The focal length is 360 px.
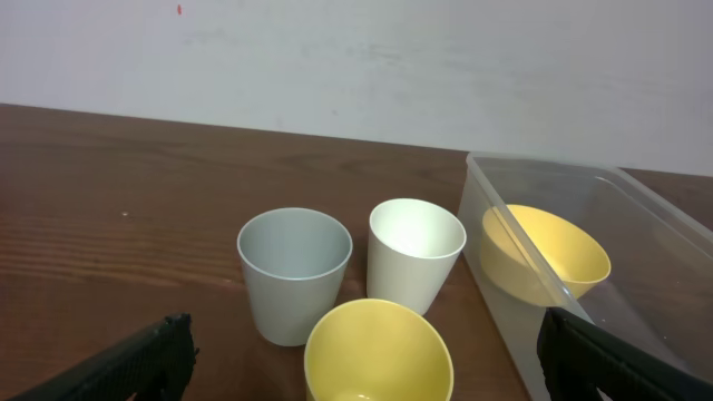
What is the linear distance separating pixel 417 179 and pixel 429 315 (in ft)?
0.81

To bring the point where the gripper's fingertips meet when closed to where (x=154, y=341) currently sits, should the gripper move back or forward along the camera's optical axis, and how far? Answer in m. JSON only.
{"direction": "back", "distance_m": 0.017}

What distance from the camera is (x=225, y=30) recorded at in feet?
1.67

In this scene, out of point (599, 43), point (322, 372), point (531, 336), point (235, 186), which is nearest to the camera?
point (531, 336)

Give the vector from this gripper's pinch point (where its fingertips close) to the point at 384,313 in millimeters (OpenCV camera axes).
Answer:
(16, 32, 118)

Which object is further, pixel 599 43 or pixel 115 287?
pixel 599 43

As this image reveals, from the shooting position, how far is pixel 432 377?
7.81 inches

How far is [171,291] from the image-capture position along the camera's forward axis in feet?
0.99

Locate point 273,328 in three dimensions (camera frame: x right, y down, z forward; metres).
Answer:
(-0.062, 0.091, 0.260)

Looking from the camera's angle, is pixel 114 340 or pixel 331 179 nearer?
pixel 114 340

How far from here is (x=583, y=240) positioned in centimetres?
35.3

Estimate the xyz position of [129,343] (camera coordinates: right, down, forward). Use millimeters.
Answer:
(-47, 29, 74)

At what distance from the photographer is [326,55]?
53.1 cm

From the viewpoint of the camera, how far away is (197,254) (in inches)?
13.44

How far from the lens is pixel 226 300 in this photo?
302mm

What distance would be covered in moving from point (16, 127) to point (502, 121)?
0.72 metres

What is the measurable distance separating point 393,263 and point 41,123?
56.9 cm

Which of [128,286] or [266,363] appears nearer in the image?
[266,363]

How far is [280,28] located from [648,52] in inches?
21.77

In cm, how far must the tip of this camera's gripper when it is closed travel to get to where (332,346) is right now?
12.6

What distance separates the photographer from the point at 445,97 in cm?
57.2

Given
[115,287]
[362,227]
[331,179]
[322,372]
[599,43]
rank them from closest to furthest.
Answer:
[322,372] → [115,287] → [362,227] → [331,179] → [599,43]

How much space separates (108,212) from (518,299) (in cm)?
40.3

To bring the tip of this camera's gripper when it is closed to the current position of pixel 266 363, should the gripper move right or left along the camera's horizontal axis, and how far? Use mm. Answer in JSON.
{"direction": "left", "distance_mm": 66}

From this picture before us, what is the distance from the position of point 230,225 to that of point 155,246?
73 mm

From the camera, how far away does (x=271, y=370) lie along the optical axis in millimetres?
256

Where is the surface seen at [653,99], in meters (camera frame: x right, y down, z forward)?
(0.479, -0.166, 0.584)
